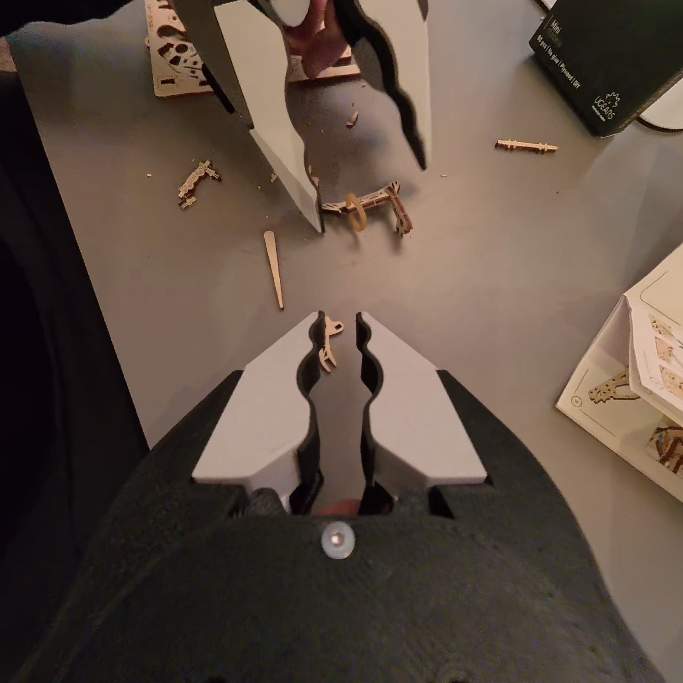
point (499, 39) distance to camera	223 mm
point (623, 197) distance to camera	196 mm
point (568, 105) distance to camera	210 mm
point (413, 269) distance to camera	185 mm
